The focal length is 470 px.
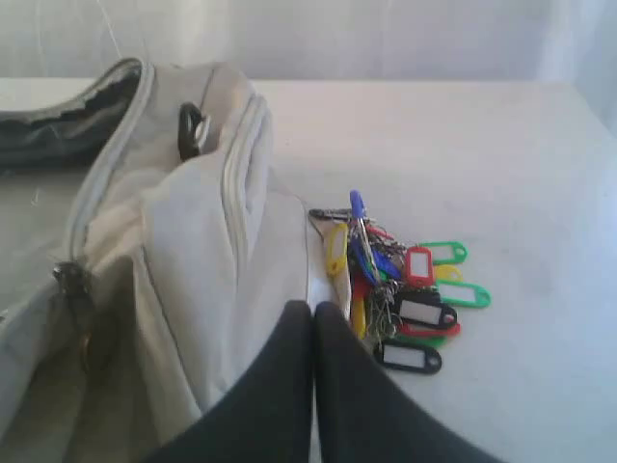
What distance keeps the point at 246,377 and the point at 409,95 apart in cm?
64.1

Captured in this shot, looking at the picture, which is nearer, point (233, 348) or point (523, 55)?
point (233, 348)

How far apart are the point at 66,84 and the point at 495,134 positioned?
2.162 ft

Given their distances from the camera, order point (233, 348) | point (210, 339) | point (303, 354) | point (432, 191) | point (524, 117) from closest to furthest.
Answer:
point (303, 354) → point (210, 339) → point (233, 348) → point (432, 191) → point (524, 117)

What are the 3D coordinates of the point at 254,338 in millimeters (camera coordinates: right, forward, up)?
(-33, 300, -80)

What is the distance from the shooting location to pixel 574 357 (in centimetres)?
33.9

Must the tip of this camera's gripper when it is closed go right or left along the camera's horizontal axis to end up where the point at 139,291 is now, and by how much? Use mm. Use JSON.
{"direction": "left", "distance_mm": 71}

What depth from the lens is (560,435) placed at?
297 mm

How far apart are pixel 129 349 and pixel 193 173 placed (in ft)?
0.31

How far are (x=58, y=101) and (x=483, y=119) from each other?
0.61 meters

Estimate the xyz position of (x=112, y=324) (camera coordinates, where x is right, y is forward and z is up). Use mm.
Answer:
(-92, 227, -53)

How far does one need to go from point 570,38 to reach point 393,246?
534 mm

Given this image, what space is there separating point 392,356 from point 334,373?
275 mm

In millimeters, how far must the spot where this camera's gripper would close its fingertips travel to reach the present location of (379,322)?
244

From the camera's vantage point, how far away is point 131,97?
1.244ft

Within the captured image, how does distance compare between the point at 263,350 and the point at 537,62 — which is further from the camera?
the point at 537,62

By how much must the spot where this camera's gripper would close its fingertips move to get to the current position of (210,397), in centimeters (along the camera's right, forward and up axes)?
(-4.6, 9.9, -5.2)

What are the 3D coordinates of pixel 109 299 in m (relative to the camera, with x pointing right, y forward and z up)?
(-0.089, 0.215, -0.039)

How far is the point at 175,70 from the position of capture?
33.8 cm

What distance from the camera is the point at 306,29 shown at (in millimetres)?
756

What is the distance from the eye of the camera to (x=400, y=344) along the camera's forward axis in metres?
0.35

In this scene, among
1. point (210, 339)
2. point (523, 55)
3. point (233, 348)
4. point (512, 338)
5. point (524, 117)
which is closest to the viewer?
point (210, 339)

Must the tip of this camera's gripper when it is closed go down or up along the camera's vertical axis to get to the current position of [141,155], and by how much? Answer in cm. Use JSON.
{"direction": "up", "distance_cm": 6.7}

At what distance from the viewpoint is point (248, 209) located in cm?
23.8

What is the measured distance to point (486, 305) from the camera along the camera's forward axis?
0.38 m

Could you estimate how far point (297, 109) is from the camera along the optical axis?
0.66m

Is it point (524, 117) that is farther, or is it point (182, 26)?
point (182, 26)
